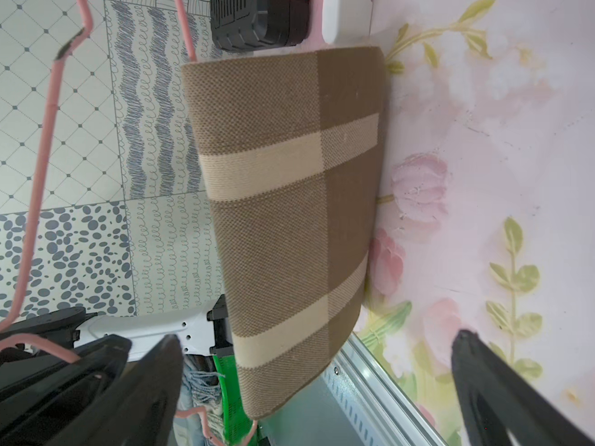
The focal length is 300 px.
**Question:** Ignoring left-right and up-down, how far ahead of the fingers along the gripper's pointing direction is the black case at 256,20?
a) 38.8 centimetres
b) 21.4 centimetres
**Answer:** a)

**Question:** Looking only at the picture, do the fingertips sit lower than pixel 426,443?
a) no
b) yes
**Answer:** a)

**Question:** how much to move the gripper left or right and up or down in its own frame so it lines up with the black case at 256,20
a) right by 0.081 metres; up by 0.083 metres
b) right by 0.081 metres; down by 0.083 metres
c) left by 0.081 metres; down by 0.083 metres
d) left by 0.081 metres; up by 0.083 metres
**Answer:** d)

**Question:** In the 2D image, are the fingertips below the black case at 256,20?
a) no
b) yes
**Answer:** b)

